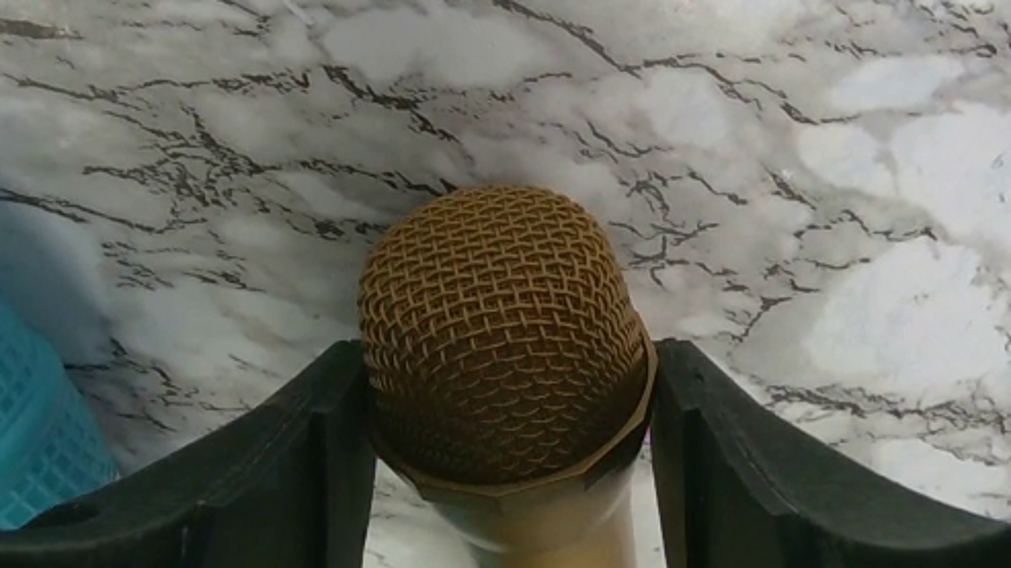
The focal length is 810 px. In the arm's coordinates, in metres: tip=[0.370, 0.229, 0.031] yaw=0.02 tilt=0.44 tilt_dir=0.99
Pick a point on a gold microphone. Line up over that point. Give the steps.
Gold microphone: at (503, 329)
Where the gripper would land: (518, 356)
Gap right in the image ≈ -0.007 m
Gap up in the image ≈ 0.024 m
Image right, in the arm's axes = (cos(yaw), sin(yaw)) = (cos(0.02), sin(0.02)) = (1.000, 0.020)
Image up, in the arm's axes = (-sin(yaw), cos(yaw)) = (-0.020, 1.000)
Move = gap right · image right + gap up · image up = -0.007 · (1.000, 0.020) + 0.024 · (-0.020, 1.000) = (-0.007, 0.024) m
Goal = tip + move = (0.370, 0.229) + (-0.007, 0.024) = (0.363, 0.253) m
Length of the move = √((-0.007)² + 0.024²) = 0.025 m
Lined up to begin with (within 0.02 m)? 0.025 ≥ 0.02, so no
